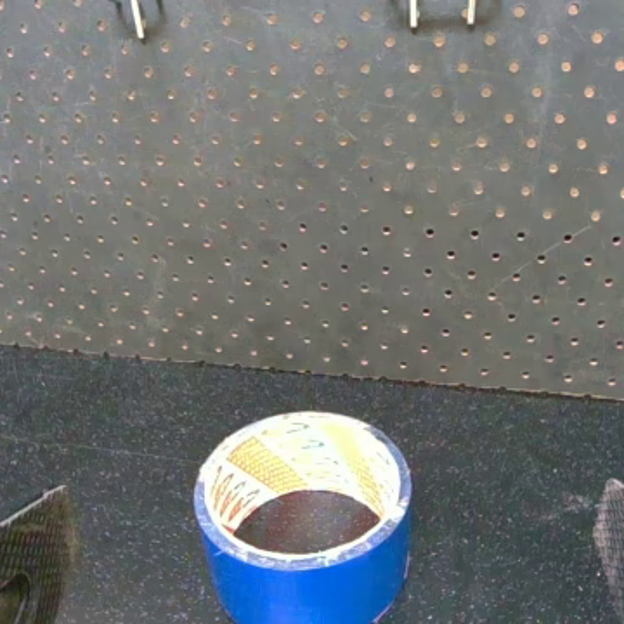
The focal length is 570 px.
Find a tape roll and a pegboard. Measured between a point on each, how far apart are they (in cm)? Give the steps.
Tape roll: pixel (307, 470), depth ≈ 29.6 cm
Pegboard: pixel (553, 198), depth ≈ 31.5 cm
Offset across the image ≈ 19.9 cm
Depth offset = 31.5 − 29.6 = 1.9 cm
Distance = √(offset across the image² + depth offset²) = √(19.9² + 1.9²) = 20.0 cm
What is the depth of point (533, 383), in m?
0.364
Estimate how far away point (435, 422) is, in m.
0.346
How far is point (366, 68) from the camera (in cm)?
30.8
